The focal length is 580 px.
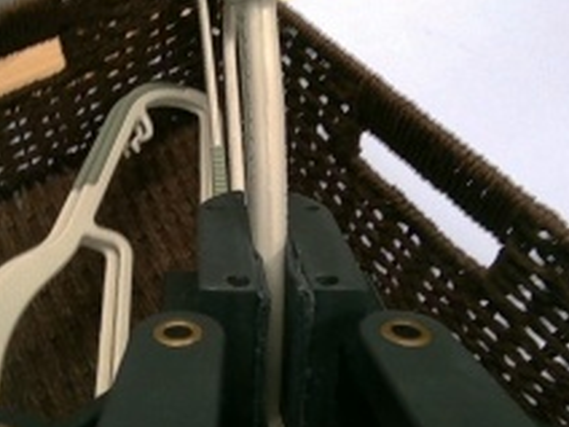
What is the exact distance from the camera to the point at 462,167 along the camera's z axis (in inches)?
8.97

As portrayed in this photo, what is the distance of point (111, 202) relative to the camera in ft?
1.122

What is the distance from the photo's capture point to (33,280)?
0.237 m

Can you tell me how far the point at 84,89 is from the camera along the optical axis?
0.331 meters

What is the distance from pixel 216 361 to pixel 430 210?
314mm

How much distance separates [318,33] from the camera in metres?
0.265

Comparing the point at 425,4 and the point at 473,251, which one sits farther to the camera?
the point at 425,4

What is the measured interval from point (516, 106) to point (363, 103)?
20.9cm

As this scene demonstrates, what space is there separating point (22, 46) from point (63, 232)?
0.105 meters

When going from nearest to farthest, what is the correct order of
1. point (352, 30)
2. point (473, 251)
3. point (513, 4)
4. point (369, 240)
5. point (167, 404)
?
1. point (167, 404)
2. point (369, 240)
3. point (473, 251)
4. point (352, 30)
5. point (513, 4)

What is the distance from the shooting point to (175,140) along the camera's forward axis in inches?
14.73

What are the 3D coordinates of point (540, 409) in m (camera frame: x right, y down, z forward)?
(0.104, 0.081, 0.257)

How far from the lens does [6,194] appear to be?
337 millimetres

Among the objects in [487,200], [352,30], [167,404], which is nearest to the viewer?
[167,404]

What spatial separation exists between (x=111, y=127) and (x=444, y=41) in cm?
27.6

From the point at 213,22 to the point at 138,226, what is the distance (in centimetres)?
12.7

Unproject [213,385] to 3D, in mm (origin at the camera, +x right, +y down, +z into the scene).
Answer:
(-8, 18, 62)

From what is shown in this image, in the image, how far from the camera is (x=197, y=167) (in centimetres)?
36.3

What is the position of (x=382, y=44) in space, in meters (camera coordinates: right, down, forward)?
(0.072, -0.129, 0.456)

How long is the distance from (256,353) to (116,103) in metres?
0.283

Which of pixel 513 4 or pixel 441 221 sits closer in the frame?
pixel 441 221

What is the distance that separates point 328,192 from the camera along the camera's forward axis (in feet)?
1.032

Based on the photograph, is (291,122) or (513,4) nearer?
(291,122)
